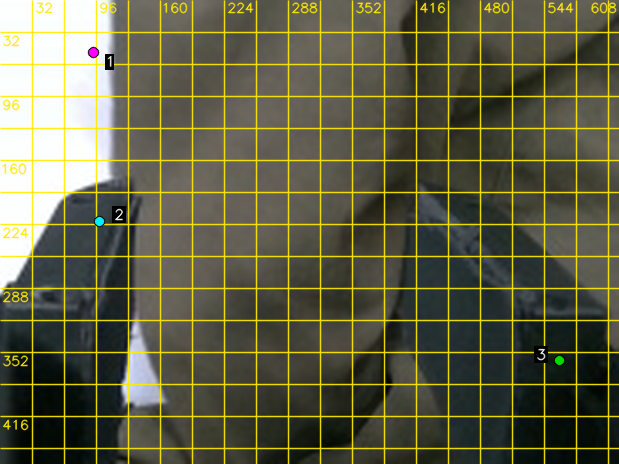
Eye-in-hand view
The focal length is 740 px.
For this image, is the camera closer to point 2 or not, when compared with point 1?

Yes.

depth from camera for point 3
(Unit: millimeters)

75 mm or so.

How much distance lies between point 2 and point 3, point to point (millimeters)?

They're about 53 mm apart.

